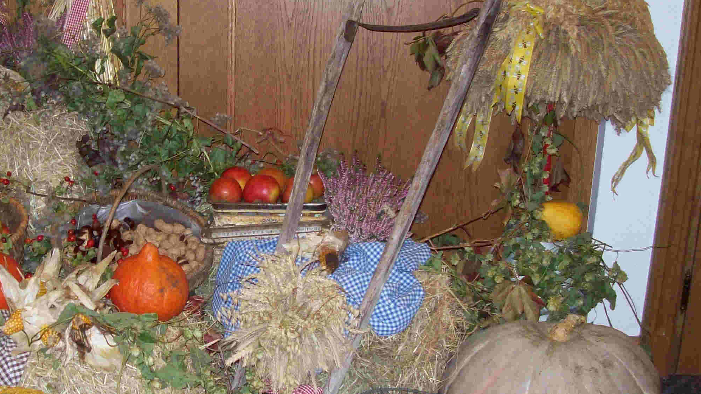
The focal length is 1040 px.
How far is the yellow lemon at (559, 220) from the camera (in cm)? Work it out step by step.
Opposite edges: (541, 218), (584, 218)
Actual span ≈ 12.2 cm
Apparent span = 584 - 541 = 43 px
Distance from the camera = focal length × actual span / apparent span = 1040 × 12.2 / 43 = 295.1 cm
